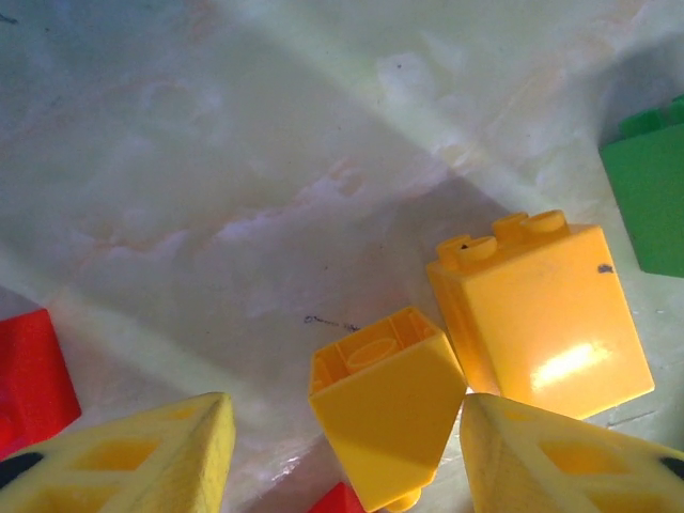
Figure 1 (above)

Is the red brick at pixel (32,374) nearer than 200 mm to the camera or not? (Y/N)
Y
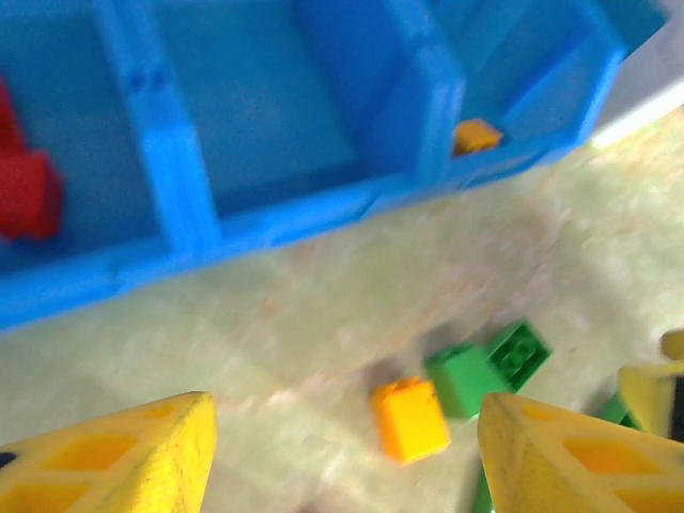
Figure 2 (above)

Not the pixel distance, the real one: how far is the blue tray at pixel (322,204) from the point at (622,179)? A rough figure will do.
approx. 332 mm
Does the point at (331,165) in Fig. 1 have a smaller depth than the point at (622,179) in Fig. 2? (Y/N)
Y
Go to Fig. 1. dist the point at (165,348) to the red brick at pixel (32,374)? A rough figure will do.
approx. 31 mm
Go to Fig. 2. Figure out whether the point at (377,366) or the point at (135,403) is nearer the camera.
the point at (135,403)
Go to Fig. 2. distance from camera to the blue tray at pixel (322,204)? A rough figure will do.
approx. 254 mm
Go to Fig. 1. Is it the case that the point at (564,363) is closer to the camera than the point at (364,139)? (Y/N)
Y
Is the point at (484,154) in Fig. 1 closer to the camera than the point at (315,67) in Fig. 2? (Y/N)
Y
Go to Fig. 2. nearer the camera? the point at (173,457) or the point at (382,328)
the point at (173,457)
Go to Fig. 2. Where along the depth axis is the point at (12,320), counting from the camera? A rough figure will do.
approx. 214 mm
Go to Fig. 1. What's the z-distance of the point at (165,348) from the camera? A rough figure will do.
approx. 115 mm
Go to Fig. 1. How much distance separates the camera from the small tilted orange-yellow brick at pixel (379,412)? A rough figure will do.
approx. 87 mm
